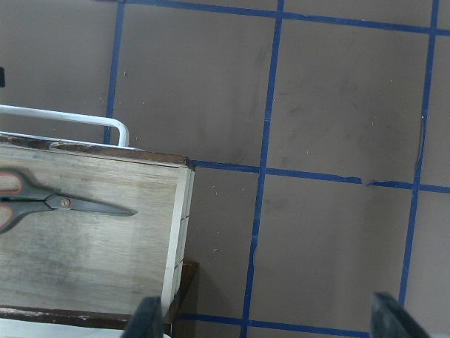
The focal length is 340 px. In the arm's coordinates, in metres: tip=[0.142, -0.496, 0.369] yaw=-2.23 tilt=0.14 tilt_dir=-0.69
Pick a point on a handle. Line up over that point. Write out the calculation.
Handle: at (13, 110)
Spot straight below the gripper: (247, 226)
Gap right in the image: about -0.261 m
Gap up in the image: about 0.149 m
Image right, in the arm's axes = (cos(yaw), sin(yaw)) = (cos(-2.23), sin(-2.23)) = (-0.612, -0.790)
Image up, in the arm's axes = (-sin(yaw), cos(yaw)) = (0.790, -0.612)
Move = gap right * image right + gap up * image up = -0.261 * (-0.612, -0.790) + 0.149 * (0.790, -0.612) = (0.277, 0.115) m
Target = tip + move = (0.142, -0.496) + (0.277, 0.115) = (0.419, -0.381) m
Distance to move = sqrt(0.277^2 + 0.115^2) = 0.300 m
Lined up before the move (within 0.02 m)? 0.300 >= 0.02, so no
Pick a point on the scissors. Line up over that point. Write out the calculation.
Scissors: at (25, 199)
Spot straight below the gripper: (247, 226)
Gap right in the image: about -0.265 m
Gap up in the image: about 0.049 m
Image right, in the arm's axes = (cos(yaw), sin(yaw)) = (cos(-2.23), sin(-2.23)) = (-0.612, -0.790)
Image up, in the arm's axes = (-sin(yaw), cos(yaw)) = (0.790, -0.612)
Move = gap right * image right + gap up * image up = -0.265 * (-0.612, -0.790) + 0.049 * (0.790, -0.612) = (0.201, 0.179) m
Target = tip + move = (0.142, -0.496) + (0.201, 0.179) = (0.343, -0.317) m
Distance to move = sqrt(0.201^2 + 0.179^2) = 0.269 m
Lined up before the move (within 0.02 m)? 0.269 >= 0.02, so no
